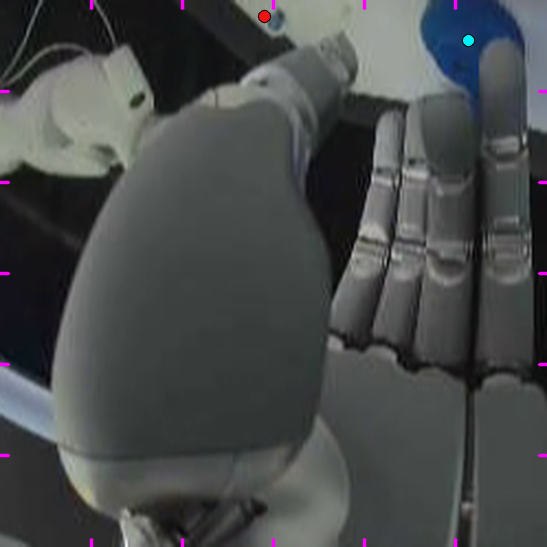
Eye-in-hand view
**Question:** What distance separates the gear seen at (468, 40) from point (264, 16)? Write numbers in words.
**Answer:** twenty-four centimetres

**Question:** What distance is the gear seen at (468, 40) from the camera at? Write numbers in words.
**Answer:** ten centimetres

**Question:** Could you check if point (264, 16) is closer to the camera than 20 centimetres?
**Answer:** no

